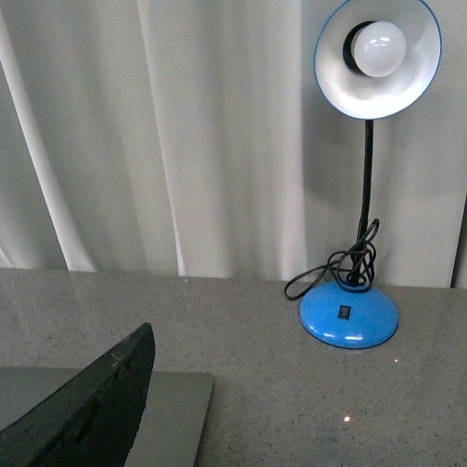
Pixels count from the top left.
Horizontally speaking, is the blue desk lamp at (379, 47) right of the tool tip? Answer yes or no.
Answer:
Yes.
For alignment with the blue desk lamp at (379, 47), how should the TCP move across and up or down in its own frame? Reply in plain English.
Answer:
The alignment correction needed for the blue desk lamp at (379, 47) in the gripper frame is 8.1 cm to the right and 4.5 cm up.
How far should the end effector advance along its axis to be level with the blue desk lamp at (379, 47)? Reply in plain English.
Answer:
The along-axis distance from the fingertips to the blue desk lamp at (379, 47) works out to 31.9 cm.
